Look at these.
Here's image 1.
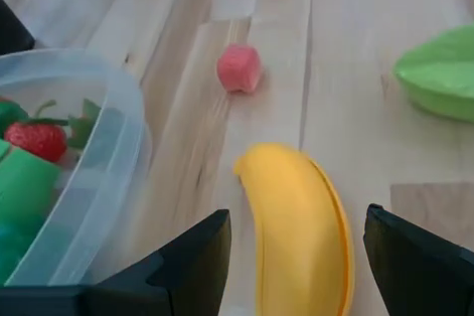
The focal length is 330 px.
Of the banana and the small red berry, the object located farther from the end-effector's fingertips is the small red berry.
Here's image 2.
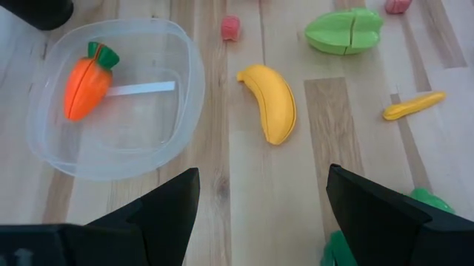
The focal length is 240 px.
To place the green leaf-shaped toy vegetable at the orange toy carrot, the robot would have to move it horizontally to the left in the image.
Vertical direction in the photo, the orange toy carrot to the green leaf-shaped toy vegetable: up.
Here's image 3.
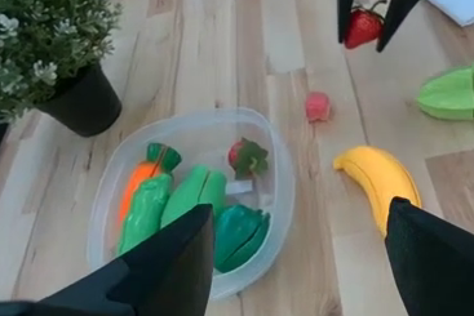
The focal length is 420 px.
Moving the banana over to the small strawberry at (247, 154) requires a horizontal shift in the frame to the left.
